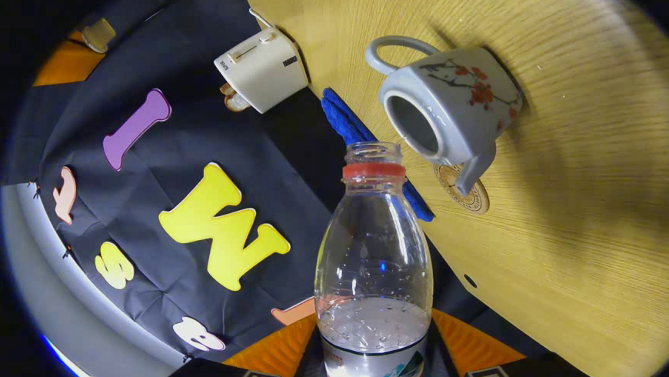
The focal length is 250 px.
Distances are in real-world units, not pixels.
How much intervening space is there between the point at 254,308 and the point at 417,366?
2.492 feet

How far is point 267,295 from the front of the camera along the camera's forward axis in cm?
67.2

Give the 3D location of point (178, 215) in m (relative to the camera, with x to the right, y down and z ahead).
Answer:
(-0.485, 0.079, 0.636)

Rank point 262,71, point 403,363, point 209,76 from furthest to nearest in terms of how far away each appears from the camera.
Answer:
point 209,76, point 262,71, point 403,363

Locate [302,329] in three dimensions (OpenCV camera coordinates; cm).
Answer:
(-1.9, 7.9, 10.3)

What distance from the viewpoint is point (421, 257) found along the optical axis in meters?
0.092

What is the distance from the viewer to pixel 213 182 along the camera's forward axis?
62.6 cm

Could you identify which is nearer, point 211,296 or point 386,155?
point 386,155

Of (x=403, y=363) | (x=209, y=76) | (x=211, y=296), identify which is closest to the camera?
(x=403, y=363)

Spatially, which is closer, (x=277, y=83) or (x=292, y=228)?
(x=277, y=83)

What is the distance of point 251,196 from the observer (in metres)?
0.636

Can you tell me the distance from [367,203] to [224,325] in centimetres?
91.9

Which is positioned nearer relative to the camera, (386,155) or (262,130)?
(386,155)

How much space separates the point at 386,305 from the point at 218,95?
28.45 inches

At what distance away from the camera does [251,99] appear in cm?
51.7

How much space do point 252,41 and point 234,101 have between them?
0.633 feet

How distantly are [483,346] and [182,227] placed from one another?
788 mm

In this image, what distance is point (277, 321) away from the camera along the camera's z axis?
27.15 inches

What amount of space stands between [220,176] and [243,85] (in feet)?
0.931

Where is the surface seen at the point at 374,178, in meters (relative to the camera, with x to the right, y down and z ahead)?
(0.016, -0.004, 0.097)

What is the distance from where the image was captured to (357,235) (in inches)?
3.66

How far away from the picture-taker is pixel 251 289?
26.39 inches

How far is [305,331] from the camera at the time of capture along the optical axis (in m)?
0.101
